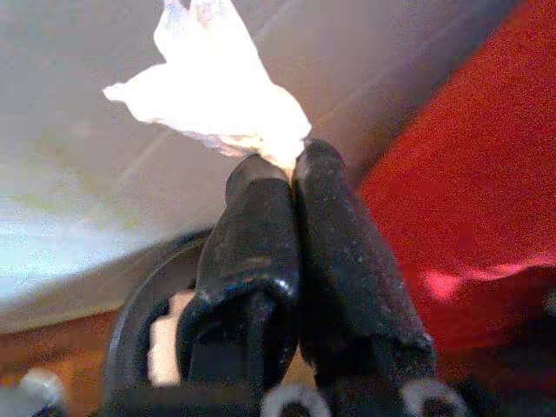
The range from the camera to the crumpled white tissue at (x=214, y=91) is 87 mm.
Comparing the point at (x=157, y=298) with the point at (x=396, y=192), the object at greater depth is the point at (x=157, y=298).
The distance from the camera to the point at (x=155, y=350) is 436 mm.
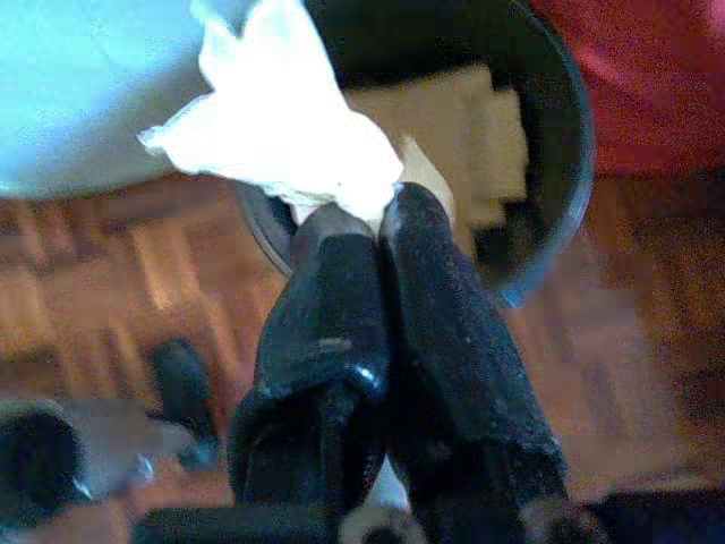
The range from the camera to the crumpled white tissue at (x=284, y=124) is 84 mm.
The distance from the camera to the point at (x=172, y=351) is 657 mm.
